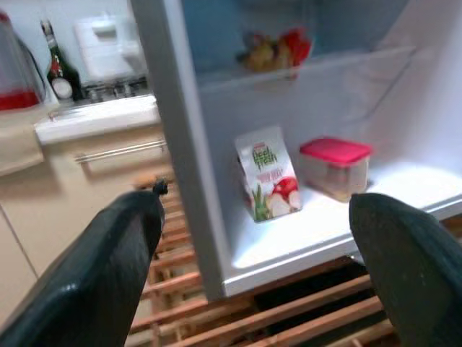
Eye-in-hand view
Input: How much jaw opening does the carton require? Measure in mm.
Output: A gripper closing on the carton needs an opening of about 74 millimetres.
Input: Whats the length of the carton
Measure in mm.
Output: The overall length of the carton works out to 126 millimetres.
